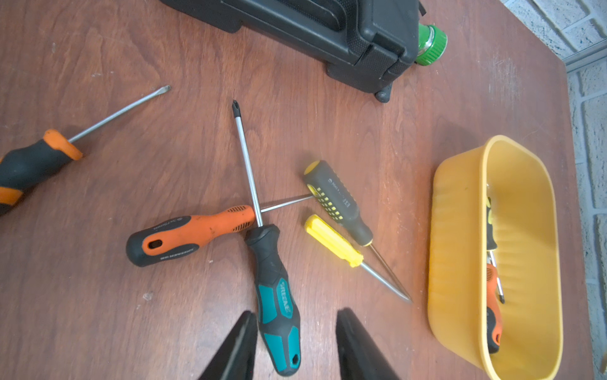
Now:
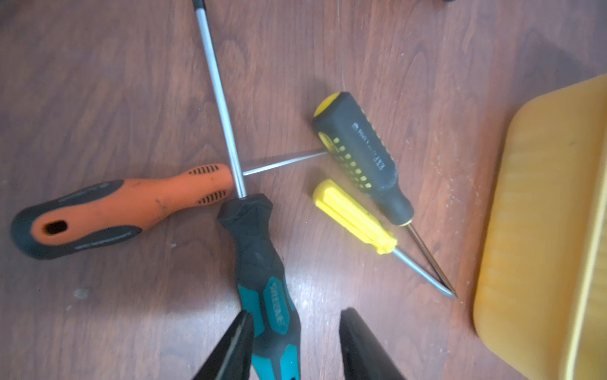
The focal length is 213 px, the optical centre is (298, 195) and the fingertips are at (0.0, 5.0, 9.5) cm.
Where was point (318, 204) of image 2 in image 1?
[308, 231]
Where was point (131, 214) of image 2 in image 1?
[196, 236]
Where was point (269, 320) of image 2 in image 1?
[280, 307]
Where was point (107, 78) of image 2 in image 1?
[178, 154]
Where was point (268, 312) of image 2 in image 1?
[279, 302]
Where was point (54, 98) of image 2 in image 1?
[146, 167]
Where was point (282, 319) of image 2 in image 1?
[288, 307]
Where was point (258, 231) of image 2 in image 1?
[271, 248]
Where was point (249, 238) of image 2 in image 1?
[266, 252]
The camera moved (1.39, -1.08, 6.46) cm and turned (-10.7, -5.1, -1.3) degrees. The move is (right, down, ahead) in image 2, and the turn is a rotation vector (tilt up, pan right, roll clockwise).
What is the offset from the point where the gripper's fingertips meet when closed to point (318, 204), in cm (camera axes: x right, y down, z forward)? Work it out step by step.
Match in image 1: (308, 231)
Lens distortion: small, but non-square pixels can throw off triangulation
Depth by eye ~ 13.0 cm
Right of the camera = (x - centre x) * depth / focal length = (318 - 298) * 13.0 / 213 = 1.2 cm
Down from the camera = (y - centre y) * depth / focal length = (204 - 195) * 13.0 / 213 = 0.5 cm
From the fingertips = (right, down, depth) - fingertips = (1.2, 0.5, 13.0) - (0.0, 5.0, 9.5) = (1.2, -4.5, 3.5) cm
Between the fingers? no
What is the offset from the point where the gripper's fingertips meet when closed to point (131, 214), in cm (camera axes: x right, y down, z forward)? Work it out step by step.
Match in image 1: (196, 236)
Lens distortion: small
With the camera's turn undone = (196, 236) rotated by (10.7, 5.1, 1.3) degrees = (220, 193)
Parallax in x = 220 - 131 = 89 px
Pixels from centre = 220 - 298 = -78 px
Depth = (focal length * move right - pixels from centre * move ahead) / parallax = (213 * 1.39 - (-78) * 6.46) / 89 = (296.07 - (-503.88)) / 89 = 799.95 / 89 = 9.0 cm
Right of the camera = (x - centre x) * depth / focal length = (131 - 298) * 9.0 / 213 = -7.1 cm
Down from the camera = (y - centre y) * depth / focal length = (214 - 195) * 9.0 / 213 = 0.8 cm
From the fingertips = (right, down, depth) - fingertips = (-7.1, 0.8, 9.0) - (0.0, 5.0, 9.5) = (-7.1, -4.2, -0.5) cm
Between the fingers? no
